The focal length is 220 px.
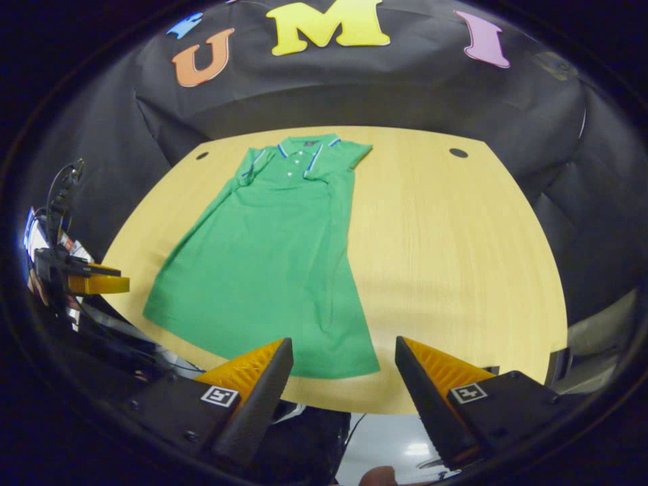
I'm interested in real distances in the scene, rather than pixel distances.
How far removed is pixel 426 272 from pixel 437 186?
0.22 m

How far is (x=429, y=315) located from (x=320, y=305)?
13.9 centimetres

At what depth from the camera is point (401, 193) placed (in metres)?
0.38

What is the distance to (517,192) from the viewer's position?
1.098ft

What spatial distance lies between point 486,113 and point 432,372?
78.1 cm

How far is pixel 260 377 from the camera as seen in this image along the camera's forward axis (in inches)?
3.52

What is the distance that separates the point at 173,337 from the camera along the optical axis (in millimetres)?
246

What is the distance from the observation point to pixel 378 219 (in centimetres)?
34.3

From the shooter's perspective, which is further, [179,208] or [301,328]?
[179,208]

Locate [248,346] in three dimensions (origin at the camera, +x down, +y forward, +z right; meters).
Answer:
(0.149, 0.237, -0.099)

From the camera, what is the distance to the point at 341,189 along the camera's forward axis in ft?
1.29

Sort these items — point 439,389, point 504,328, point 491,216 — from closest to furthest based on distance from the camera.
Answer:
point 439,389 < point 504,328 < point 491,216

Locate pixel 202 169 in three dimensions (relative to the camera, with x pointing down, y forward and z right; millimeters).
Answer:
(-269, 580, -391)

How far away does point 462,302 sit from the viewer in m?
0.23

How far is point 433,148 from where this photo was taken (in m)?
0.48

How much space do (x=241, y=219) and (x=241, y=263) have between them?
0.355 ft

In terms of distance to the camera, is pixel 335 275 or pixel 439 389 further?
pixel 335 275

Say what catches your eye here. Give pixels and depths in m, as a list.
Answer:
- green polo shirt (271, 260): 0.316 m
- wooden table (457, 250): 0.282 m
